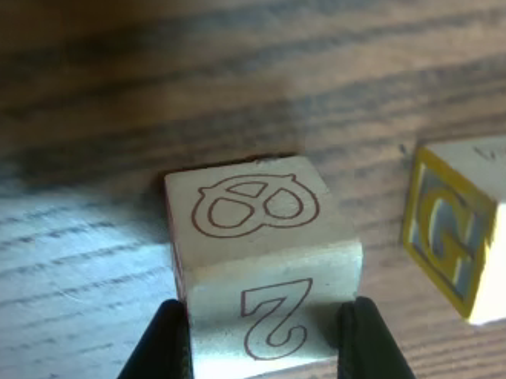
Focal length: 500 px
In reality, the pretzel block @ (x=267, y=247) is 1.2 inches wide.
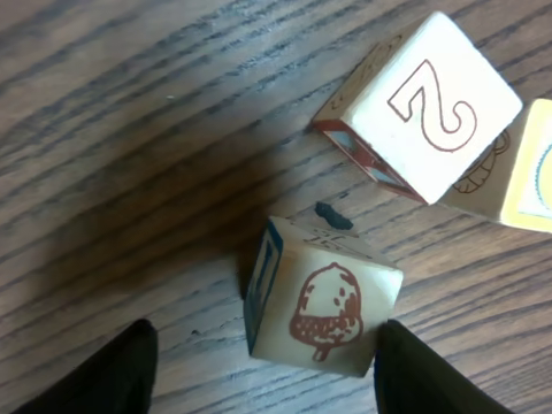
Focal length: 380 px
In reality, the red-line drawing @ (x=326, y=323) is 0.7 inches wide.
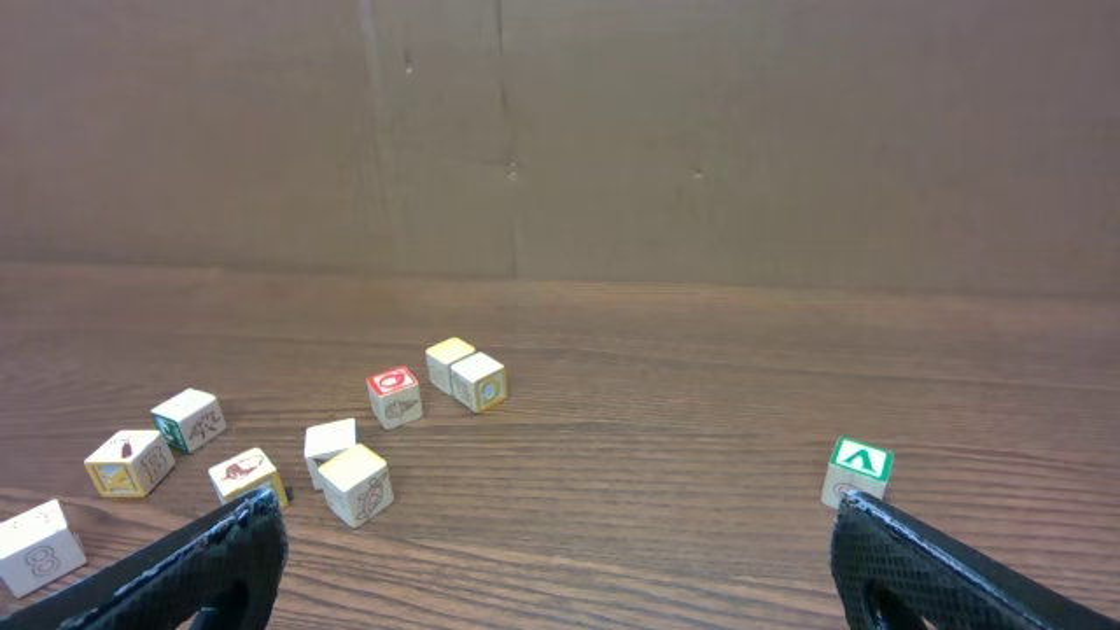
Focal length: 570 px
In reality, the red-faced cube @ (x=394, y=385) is 1.3 inches wide.
